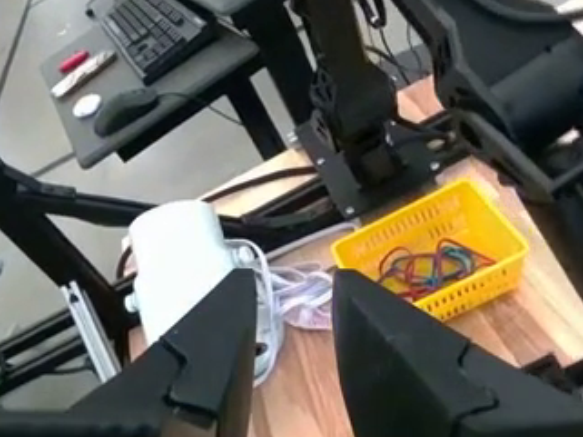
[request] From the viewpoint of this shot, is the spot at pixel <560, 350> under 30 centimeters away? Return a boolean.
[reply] False
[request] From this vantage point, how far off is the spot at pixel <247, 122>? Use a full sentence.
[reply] The estimated depth of the spot at pixel <247, 122> from the camera is 160 centimeters.
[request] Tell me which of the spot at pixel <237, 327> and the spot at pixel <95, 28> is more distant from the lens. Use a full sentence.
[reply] Seen from the camera, of the spot at pixel <237, 327> and the spot at pixel <95, 28> the further one is the spot at pixel <95, 28>.
